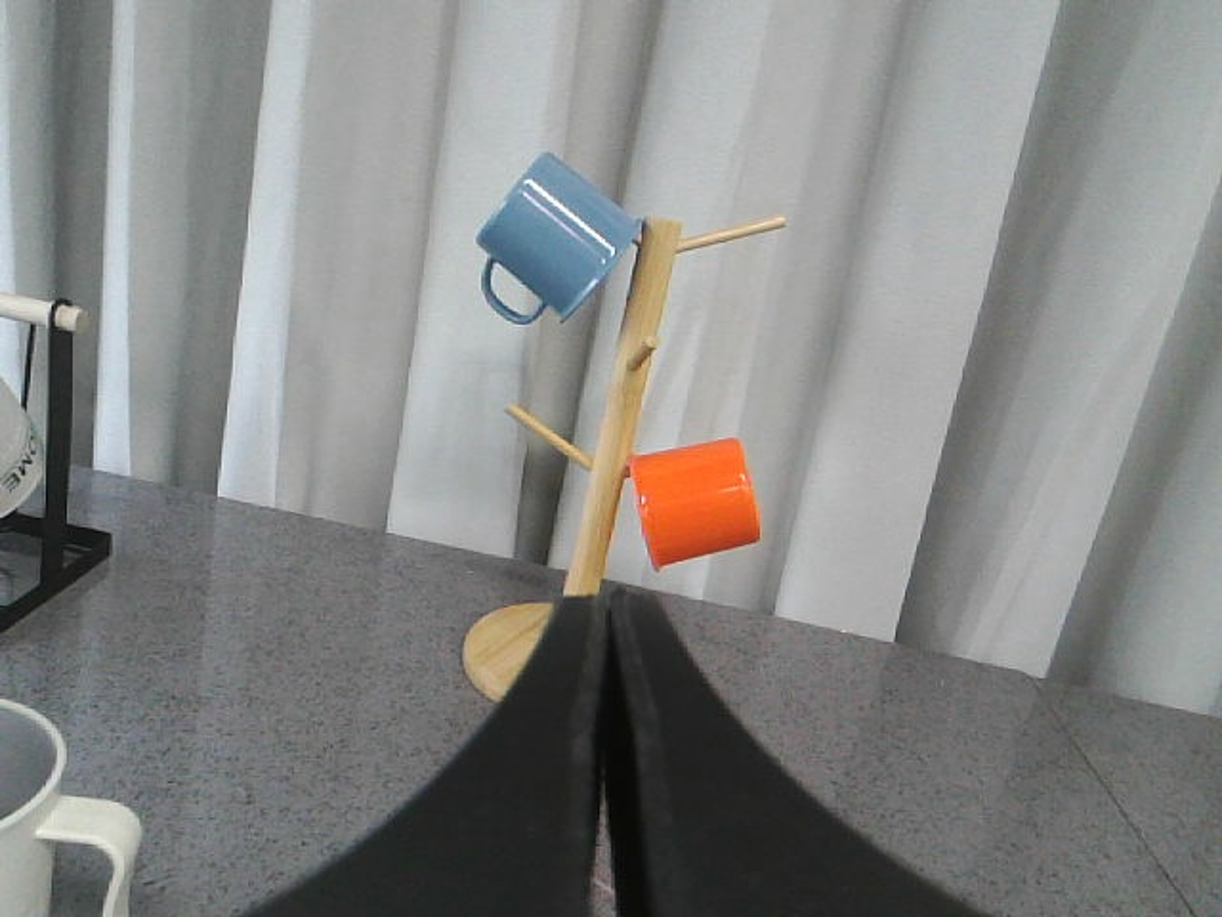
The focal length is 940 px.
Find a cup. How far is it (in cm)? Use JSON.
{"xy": [558, 234], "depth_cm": 49.3}
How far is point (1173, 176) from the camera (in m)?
0.614
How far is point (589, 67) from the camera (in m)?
0.661
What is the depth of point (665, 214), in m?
0.666
